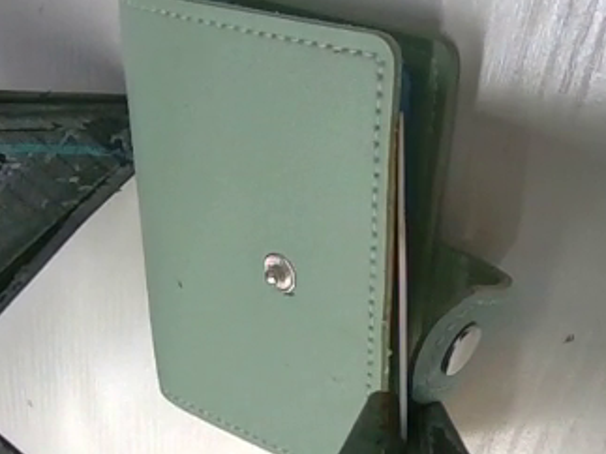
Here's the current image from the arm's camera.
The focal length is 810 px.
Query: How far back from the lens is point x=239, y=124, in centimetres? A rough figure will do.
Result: It's about 17 cm away.
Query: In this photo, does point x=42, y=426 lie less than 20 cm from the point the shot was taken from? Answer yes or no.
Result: No
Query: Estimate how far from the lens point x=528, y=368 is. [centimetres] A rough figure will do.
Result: 16 cm from the camera.
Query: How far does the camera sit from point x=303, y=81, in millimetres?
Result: It's about 151 mm away.
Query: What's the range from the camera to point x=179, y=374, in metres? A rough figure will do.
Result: I'd estimate 0.21 m.
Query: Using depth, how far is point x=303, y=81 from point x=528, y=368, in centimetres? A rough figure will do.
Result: My estimate is 7 cm.
